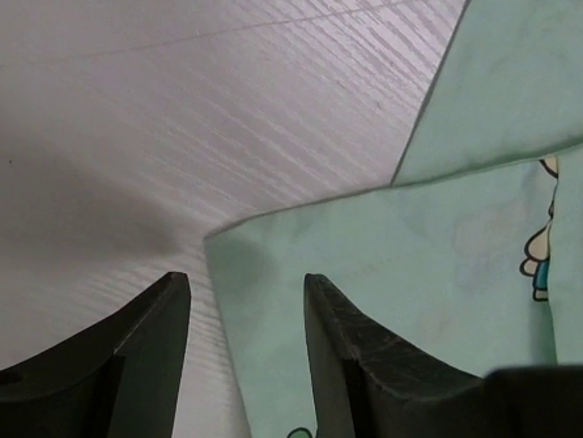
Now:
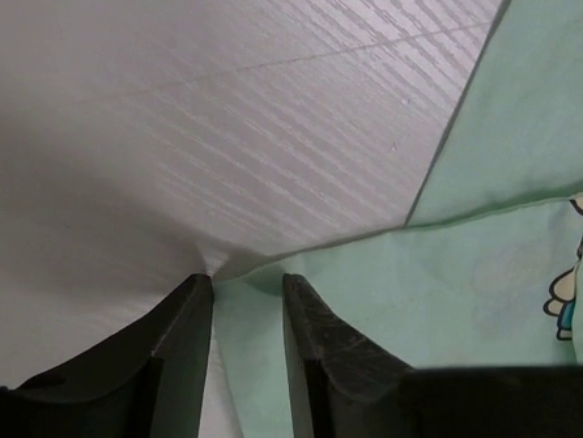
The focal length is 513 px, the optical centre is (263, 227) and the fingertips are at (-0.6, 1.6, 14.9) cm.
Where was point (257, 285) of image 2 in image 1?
[250, 237]
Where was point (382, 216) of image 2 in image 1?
[368, 174]
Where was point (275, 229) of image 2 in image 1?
[267, 184]
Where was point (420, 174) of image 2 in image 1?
[404, 134]
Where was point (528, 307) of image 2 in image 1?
[506, 267]
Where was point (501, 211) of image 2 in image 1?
[479, 171]
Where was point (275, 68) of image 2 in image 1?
[268, 29]
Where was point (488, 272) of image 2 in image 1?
[468, 231]
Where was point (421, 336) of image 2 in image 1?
[408, 295]
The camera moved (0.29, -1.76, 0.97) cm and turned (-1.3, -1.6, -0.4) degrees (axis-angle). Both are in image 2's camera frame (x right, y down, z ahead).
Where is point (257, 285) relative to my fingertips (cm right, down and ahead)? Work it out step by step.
Match in image 1: (250, 237)
Lens distortion: small
With the camera's turn undone = (250, 237) rotated by (1.3, 1.6, 0.4) degrees = (264, 225)
Disparity in y = 225 − 285 = -60 px
Pixels from centre = 225 − 227 = -2 px
Depth = (focal length × move down − pixels from centre × move ahead) / disparity = (513 × (-1.76) − (-2) × 0.97) / (-60) = (-902.88 − (-1.94)) / (-60) = -900.94 / (-60) = 15.0 cm
Right of the camera = (x − centre x) × depth / focal length = (257 − 263) × 15.0 / 513 = -0.2 cm
Down from the camera = (y − centre y) × depth / focal length = (285 − 227) × 15.0 / 513 = 1.7 cm
Offset = (right, down, depth) − fingertips = (-0.2, 1.7, 15.0) − (-0.6, 1.6, 14.9) = (0.4, 0.1, 0.1) cm
If I closed now, would that point be between the fingertips? yes
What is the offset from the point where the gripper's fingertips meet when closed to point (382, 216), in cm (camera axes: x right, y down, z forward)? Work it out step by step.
Match in image 1: (368, 174)
Lens distortion: small
With the camera's turn undone = (368, 174) rotated by (1.3, 1.6, 0.4) degrees = (384, 163)
Disparity in y = 163 − 216 = -53 px
Pixels from centre = 163 − 227 = -64 px
Depth = (focal length × move down − pixels from centre × move ahead) / disparity = (513 × (-1.76) − (-64) × 0.97) / (-53) = (-902.88 − (-62.08)) / (-53) = -840.8 / (-53) = 15.9 cm
Right of the camera = (x − centre x) × depth / focal length = (382 − 263) × 15.9 / 513 = 3.7 cm
Down from the camera = (y − centre y) × depth / focal length = (216 − 227) × 15.9 / 513 = -0.3 cm
Offset = (right, down, depth) − fingertips = (3.7, -0.3, 15.9) − (-0.6, 1.6, 14.9) = (4.3, -1.9, 1.0) cm
If I closed now, would that point be between the fingertips? no
